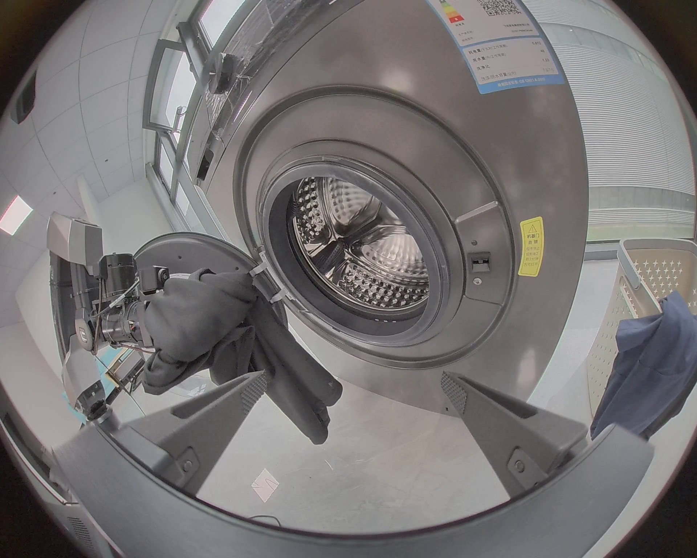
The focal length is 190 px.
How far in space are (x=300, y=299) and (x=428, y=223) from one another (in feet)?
1.020

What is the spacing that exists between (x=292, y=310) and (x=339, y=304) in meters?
0.125

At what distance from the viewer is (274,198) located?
0.248 meters

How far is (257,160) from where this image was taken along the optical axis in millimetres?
223

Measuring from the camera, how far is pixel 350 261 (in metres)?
0.654

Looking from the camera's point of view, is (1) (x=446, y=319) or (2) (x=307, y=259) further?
(2) (x=307, y=259)

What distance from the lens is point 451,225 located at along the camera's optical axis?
155mm

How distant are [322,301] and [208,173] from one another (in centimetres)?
36.4

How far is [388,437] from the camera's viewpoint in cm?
40.9

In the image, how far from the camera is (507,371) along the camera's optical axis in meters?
0.202

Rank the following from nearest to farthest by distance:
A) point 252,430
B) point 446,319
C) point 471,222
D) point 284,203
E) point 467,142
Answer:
1. point 467,142
2. point 471,222
3. point 446,319
4. point 284,203
5. point 252,430

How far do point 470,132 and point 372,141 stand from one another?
0.082m

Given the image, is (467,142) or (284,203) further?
(284,203)

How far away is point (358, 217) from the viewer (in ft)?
1.802

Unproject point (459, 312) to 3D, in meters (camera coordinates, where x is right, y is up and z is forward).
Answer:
(0.131, -0.041, 0.203)

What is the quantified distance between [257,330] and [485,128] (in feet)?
0.951

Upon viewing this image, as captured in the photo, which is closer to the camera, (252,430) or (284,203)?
(284,203)

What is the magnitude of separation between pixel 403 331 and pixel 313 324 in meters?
0.247

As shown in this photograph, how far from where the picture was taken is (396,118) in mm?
119

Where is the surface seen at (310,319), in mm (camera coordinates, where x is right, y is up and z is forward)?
(-96, -102, 453)

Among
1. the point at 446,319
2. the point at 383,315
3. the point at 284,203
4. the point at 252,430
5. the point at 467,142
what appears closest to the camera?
the point at 467,142

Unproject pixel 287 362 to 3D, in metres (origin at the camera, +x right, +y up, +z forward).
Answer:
(-0.082, -0.111, 0.230)

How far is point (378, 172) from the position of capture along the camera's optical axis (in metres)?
0.157
